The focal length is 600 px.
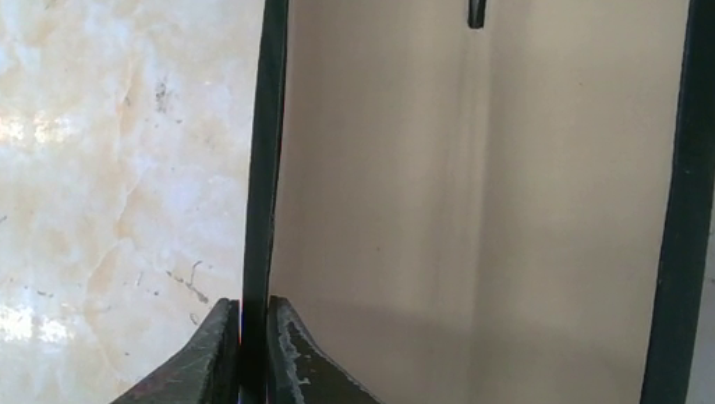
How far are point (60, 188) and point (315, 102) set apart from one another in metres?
0.106

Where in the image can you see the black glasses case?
(478, 227)

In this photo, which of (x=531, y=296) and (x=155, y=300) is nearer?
(x=531, y=296)

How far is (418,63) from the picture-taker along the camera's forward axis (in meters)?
0.167

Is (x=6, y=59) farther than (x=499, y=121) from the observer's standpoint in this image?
Yes

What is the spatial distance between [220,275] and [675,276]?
12.6cm

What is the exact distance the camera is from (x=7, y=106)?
20.6 cm

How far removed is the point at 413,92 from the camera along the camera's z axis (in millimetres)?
168

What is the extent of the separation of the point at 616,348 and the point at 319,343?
0.076 m

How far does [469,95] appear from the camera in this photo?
0.171 meters

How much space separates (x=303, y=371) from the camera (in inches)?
3.78

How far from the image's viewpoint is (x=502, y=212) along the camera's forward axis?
6.68 inches

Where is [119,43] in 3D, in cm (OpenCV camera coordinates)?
(-8.1, -5.4, 19.7)

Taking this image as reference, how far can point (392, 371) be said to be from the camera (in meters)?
0.166

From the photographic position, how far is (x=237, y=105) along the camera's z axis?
189 mm

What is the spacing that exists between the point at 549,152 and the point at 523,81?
0.020 m

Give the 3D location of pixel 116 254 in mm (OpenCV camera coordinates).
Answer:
(-83, 18, 198)
